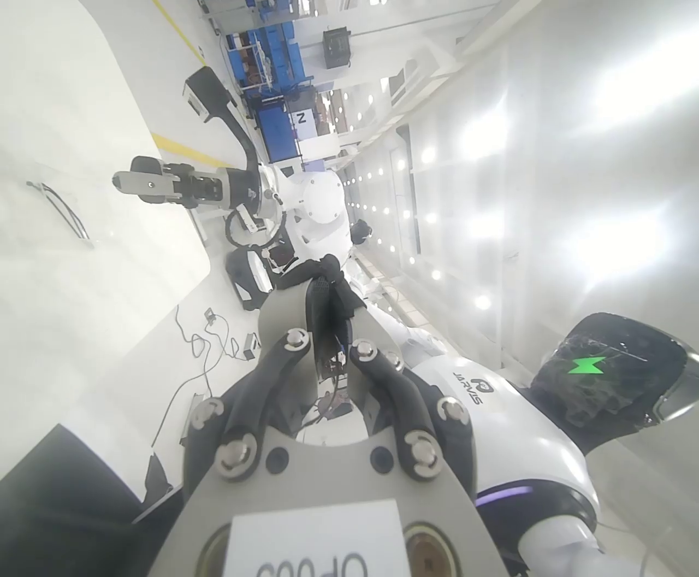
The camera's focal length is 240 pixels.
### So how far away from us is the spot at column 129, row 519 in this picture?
It's roughly 60.3 cm from the lens.

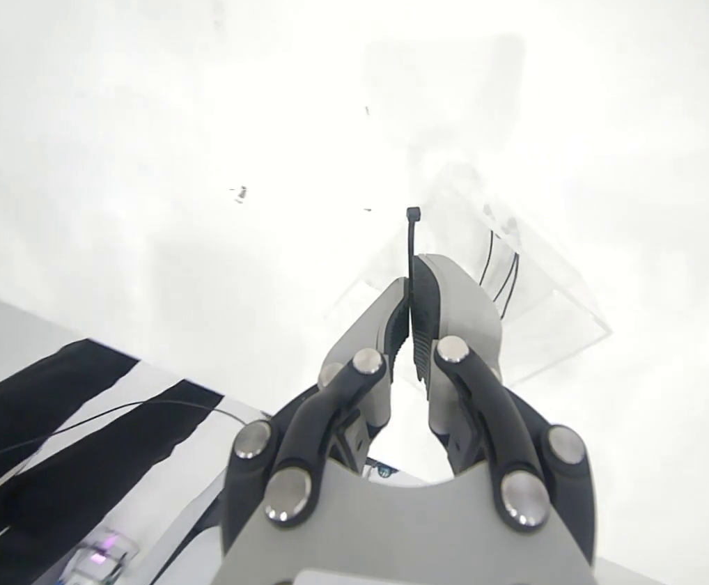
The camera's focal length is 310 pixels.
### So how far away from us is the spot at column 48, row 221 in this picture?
It's roughly 27.1 cm from the lens.

